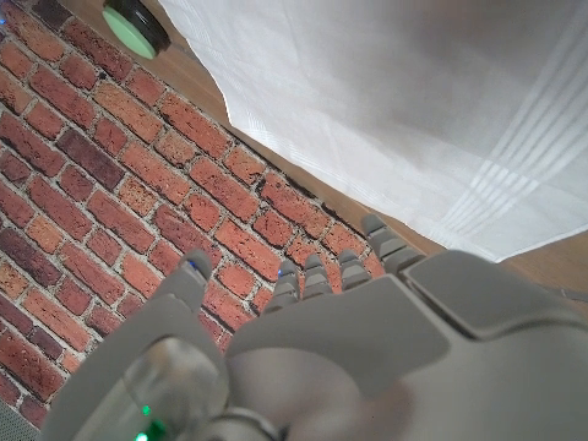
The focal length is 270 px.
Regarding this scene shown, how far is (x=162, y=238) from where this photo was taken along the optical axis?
2.018 feet

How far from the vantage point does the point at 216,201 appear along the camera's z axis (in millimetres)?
626

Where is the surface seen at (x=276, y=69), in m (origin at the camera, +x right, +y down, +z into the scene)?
(-0.017, -0.125, 0.249)

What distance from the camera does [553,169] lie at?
16.2 centimetres

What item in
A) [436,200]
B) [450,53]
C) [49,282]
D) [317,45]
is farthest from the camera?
[49,282]

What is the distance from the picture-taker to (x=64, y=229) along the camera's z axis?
0.607m

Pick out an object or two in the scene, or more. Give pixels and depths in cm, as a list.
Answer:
- handkerchief (410, 112): 19.0 cm
- button (135, 23): 32.7 cm

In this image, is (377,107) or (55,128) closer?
(377,107)

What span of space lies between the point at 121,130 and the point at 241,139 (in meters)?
0.289

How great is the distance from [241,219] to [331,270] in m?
0.231

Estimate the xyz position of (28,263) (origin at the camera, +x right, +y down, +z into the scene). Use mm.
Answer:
(-646, 97, 605)

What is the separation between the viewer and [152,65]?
0.564 m

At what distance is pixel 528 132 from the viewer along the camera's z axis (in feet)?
0.496

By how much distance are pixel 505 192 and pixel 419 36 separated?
12.4 centimetres

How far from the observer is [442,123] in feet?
0.596

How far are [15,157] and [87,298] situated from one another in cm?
36.1

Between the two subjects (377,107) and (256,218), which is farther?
(256,218)

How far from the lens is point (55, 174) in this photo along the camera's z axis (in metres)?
0.609
